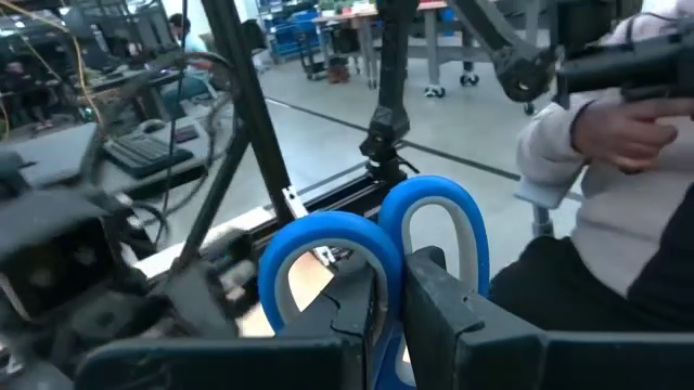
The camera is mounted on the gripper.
Between the surface at (437, 125) and the surface at (312, 90), how much farther out is the latter? Tell me briefly.
I'd say 186 cm.
How much farther than the surface at (435, 324) is the surface at (594, 303) from the camera? Tell me briefly.
by 50 cm
i need the depth for the surface at (34, 203)
Tell me briefly.
17 cm from the camera.
Depth order question: does the surface at (280, 23) come after the surface at (440, 51) going away from the camera? Return a boolean.
True
What is the direct line distance between the surface at (594, 303) and the surface at (312, 90)? Tell me briefly.
Looks like 502 cm.
